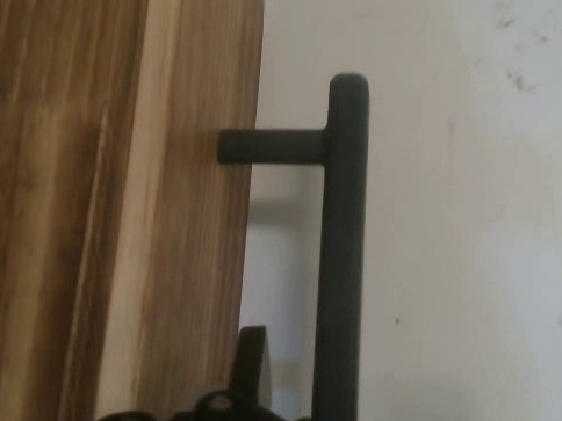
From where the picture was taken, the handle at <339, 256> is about 23.8 cm away.
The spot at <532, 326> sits 28.4 cm from the camera.
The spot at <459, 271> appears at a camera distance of 29.4 cm.
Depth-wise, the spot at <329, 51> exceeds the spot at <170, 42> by 11.8 cm.
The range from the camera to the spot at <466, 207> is 30.1 cm.
